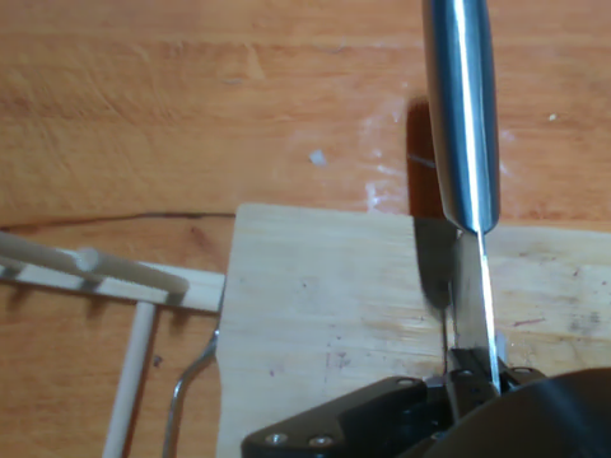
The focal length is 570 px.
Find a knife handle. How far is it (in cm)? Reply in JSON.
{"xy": [475, 113], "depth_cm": 18.2}
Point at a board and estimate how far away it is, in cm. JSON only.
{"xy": [609, 297], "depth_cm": 28.9}
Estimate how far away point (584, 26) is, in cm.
34.0
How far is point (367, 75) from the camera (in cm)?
33.6
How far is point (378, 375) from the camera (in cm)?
28.2
